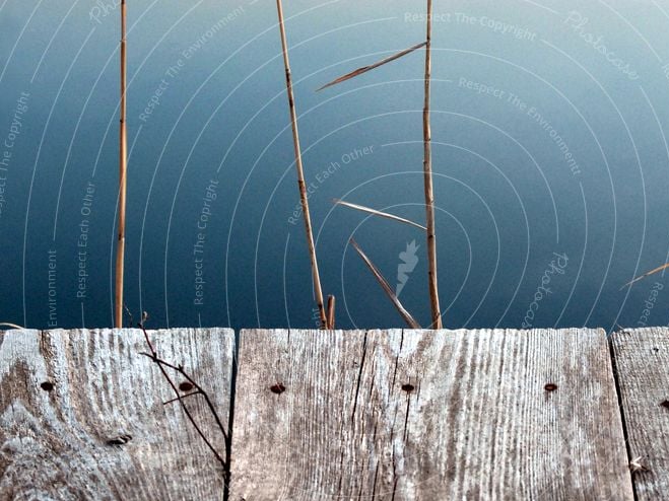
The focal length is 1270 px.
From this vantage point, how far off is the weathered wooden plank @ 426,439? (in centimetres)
That's 73.4 cm.
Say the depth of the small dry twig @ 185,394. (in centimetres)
Roughly 75.1 cm from the viewpoint.
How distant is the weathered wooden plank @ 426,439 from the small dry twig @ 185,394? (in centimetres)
That's roughly 14.6 cm.
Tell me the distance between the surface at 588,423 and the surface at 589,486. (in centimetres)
Looks like 4.2 cm.
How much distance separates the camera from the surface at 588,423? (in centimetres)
Around 73.9 cm.
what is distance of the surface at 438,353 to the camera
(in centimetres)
77.3 cm, roughly.
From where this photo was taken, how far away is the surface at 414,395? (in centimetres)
Somewhere near 75.2 cm.
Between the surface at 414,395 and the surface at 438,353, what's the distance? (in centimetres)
Just about 3.5 cm.
